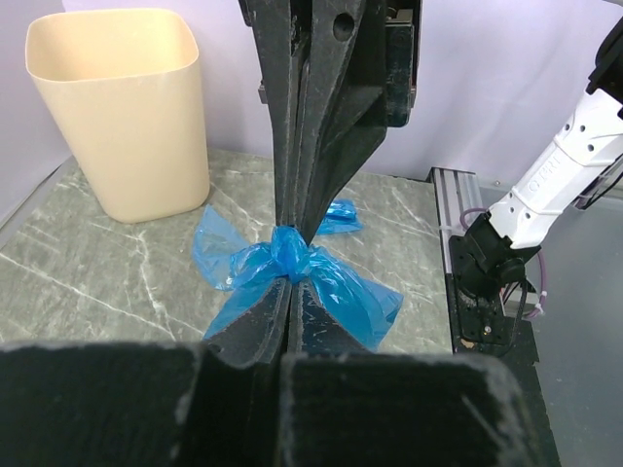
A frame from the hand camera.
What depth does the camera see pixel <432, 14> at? 23 in
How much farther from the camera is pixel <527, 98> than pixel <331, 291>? 21 in
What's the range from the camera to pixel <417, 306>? 23 in
